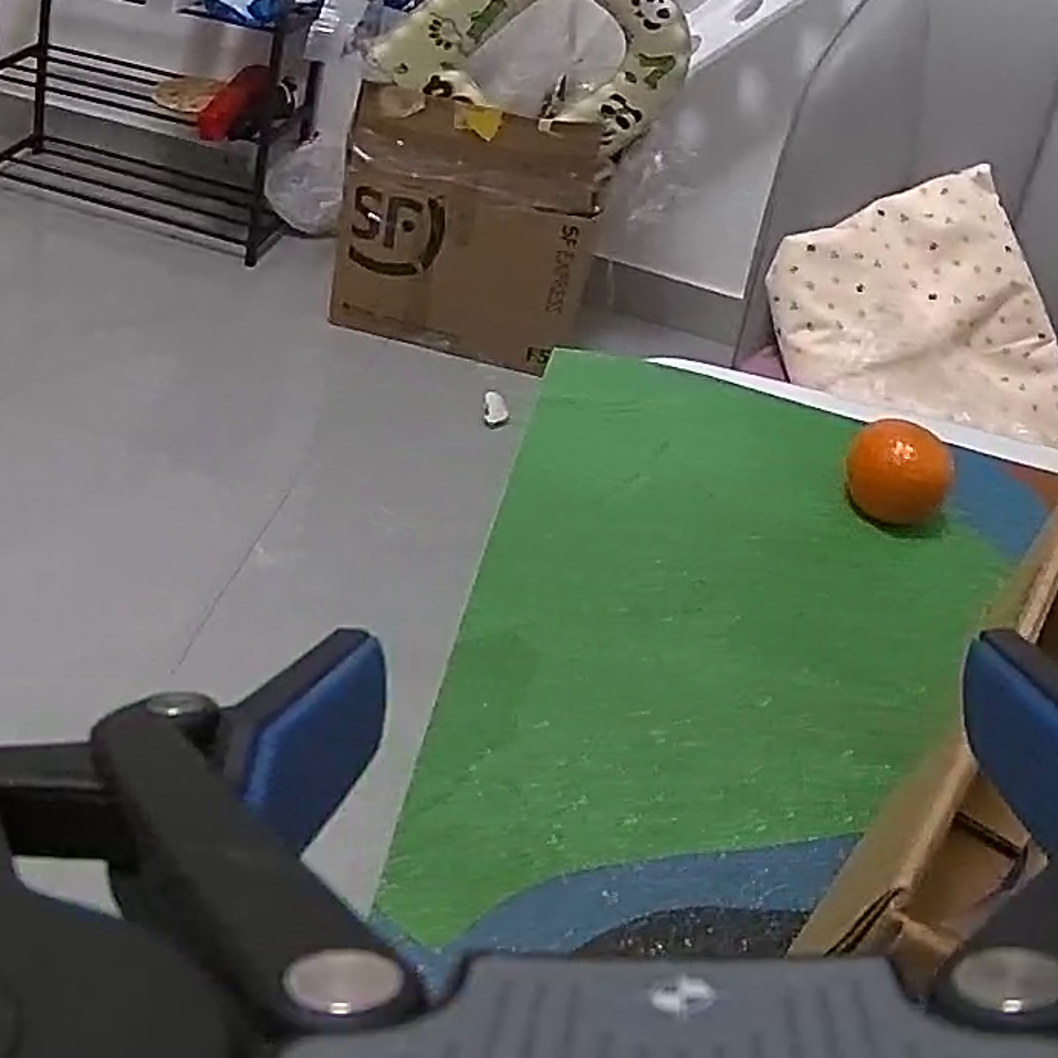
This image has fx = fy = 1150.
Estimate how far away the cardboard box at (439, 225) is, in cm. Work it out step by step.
Actual span ≈ 38.8 cm
Endpoints: (343, 208), (592, 254)
Span in the image = sqrt((592 - 343)^2 + (254 - 208)^2) = 253 px
Distance from the camera = focal length * actual span / span in the image = 1150 * 38.8 / 253 = 176.4 cm
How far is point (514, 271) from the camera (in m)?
1.712
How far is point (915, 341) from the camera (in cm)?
97.8
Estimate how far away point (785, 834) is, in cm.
30.1
